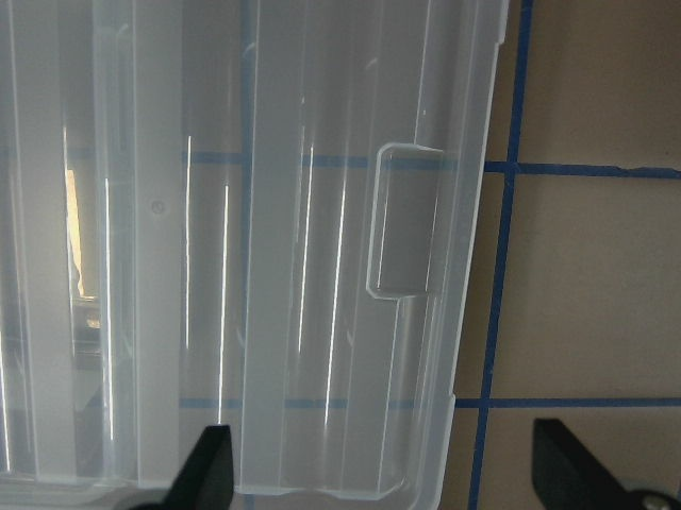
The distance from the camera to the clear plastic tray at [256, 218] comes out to 452 millimeters.
